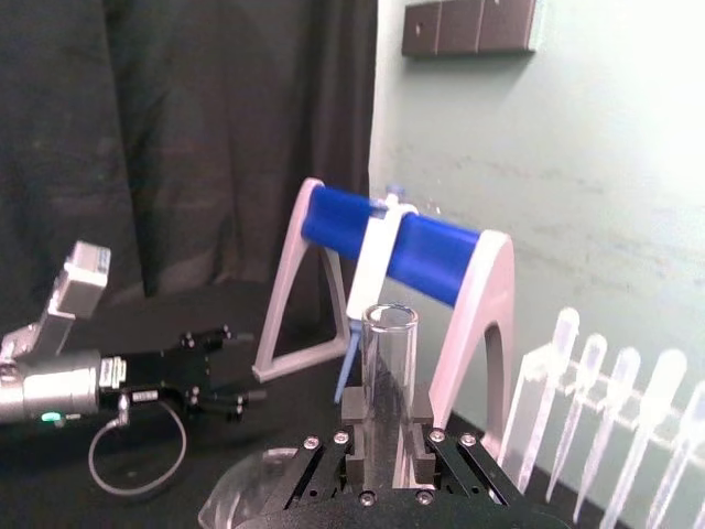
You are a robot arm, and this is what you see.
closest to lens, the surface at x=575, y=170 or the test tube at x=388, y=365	the test tube at x=388, y=365
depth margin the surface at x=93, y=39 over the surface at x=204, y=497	7.9 inches
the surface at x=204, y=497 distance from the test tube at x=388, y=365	15.3 inches
